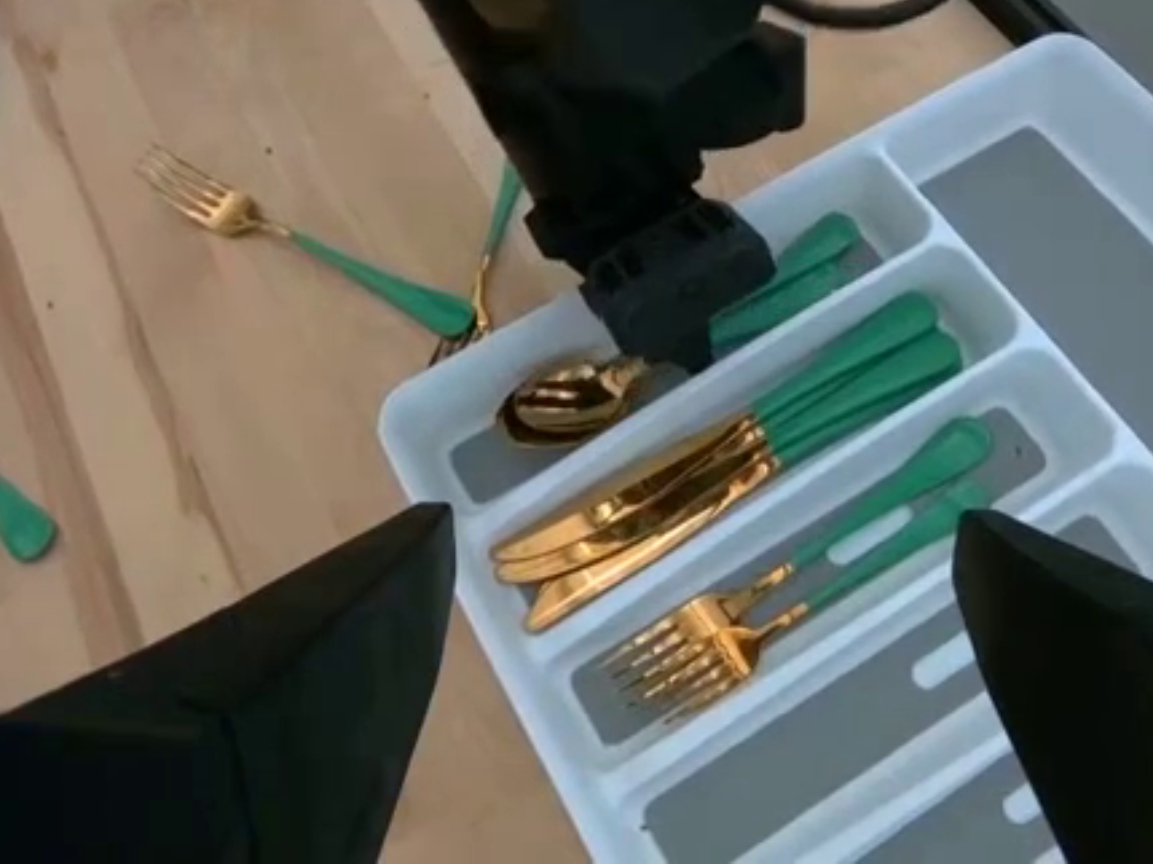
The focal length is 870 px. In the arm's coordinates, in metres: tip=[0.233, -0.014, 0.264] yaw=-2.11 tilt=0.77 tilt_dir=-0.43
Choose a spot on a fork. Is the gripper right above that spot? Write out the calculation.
Fork: pixel (706, 648)
Where the gripper would land: (717, 685)
Offset right in the image ~ -0.004 m
Offset up in the image ~ 0.014 m
Image right, in the arm's axes = (cos(yaw), sin(yaw)) = (cos(-2.11), sin(-2.11)) = (-0.513, -0.858)
Image up, in the arm's axes = (-sin(yaw), cos(yaw)) = (0.858, -0.513)
Move = offset right * image right + offset up * image up = -0.004 * (-0.513, -0.858) + 0.014 * (0.858, -0.513) = (0.014, -0.004) m
Target = tip + move = (0.233, -0.014) + (0.014, -0.004) = (0.247, -0.018) m
Distance to move = sqrt(0.014**2 + (-0.004)**2) = 0.015 m
Lined up (within 0.02 m)? 0.015 < 0.02, so yes
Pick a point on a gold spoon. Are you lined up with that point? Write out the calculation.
Gold spoon: pixel (567, 401)
Where the gripper would land: (717, 685)
Offset right in the image ~ -0.060 m
Offset up in the image ~ 0.116 m
Image right, in the arm's axes = (cos(yaw), sin(yaw)) = (cos(-2.11), sin(-2.11)) = (-0.513, -0.858)
Image up, in the arm's axes = (-sin(yaw), cos(yaw)) = (0.858, -0.513)
Move = offset right * image right + offset up * image up = -0.060 * (-0.513, -0.858) + 0.116 * (0.858, -0.513) = (0.130, -0.008) m
Target = tip + move = (0.233, -0.014) + (0.130, -0.008) = (0.363, -0.022) m
Distance to move = sqrt(0.130**2 + (-0.008)**2) = 0.130 m
Lined up (within 0.02 m)? 0.130 >= 0.02, so no
